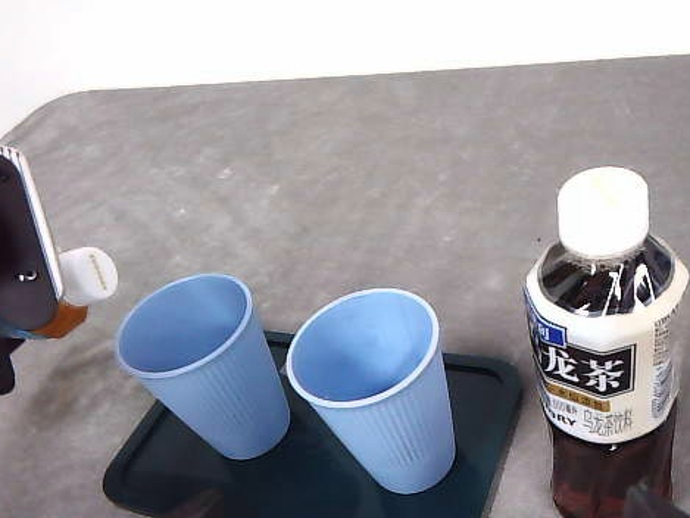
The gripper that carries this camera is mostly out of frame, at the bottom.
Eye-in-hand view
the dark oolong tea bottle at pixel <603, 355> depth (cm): 24.5
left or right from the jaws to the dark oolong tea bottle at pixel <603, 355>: right
